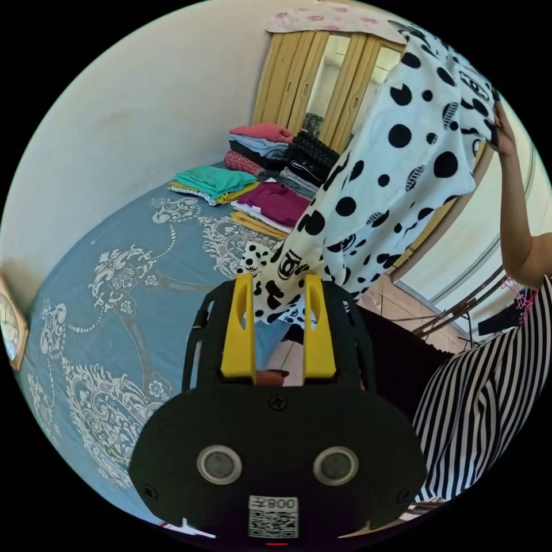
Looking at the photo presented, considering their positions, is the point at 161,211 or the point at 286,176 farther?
the point at 286,176

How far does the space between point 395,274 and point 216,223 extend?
2.053 m

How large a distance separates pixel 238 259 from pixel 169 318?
1.111 feet

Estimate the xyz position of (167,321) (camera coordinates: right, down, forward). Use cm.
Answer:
(-35.0, 12.8, 42.2)

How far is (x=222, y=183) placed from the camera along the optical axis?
29.99 inches

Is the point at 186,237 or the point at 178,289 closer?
the point at 178,289

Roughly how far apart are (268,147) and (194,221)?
767mm

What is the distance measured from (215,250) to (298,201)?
0.541 m

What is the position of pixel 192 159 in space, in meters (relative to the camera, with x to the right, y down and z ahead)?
(-0.710, -0.996, 0.988)

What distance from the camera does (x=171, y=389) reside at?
315 mm

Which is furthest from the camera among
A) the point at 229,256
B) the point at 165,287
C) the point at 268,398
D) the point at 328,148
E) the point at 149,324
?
the point at 328,148

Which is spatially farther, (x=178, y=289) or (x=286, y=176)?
(x=286, y=176)

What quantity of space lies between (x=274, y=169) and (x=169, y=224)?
0.877m

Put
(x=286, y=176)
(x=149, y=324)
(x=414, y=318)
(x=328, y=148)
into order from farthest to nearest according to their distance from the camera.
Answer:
(x=414, y=318)
(x=286, y=176)
(x=328, y=148)
(x=149, y=324)

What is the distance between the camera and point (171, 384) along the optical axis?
32.3 cm

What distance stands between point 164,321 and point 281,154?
1.283 metres

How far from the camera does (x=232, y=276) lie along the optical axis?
22.39 inches

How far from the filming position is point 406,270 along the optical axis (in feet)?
5.113

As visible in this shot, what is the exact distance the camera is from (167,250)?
0.577 meters

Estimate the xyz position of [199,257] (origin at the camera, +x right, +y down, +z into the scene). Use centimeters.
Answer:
(-31.6, -9.3, 59.4)

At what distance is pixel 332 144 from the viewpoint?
41.71 inches

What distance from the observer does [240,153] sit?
1.051 metres

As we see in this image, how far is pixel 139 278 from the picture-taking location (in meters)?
0.471
